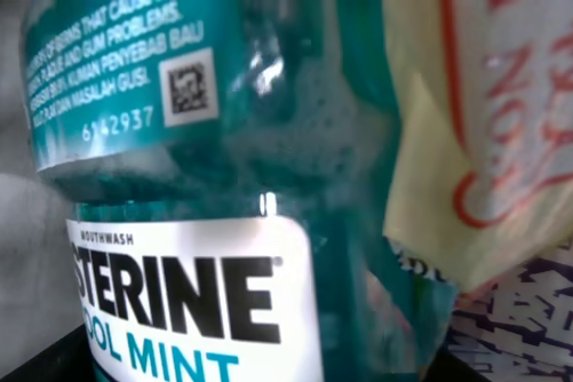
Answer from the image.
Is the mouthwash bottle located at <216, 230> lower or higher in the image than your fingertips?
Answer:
higher
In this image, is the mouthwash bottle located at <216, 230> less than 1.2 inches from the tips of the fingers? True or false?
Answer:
false
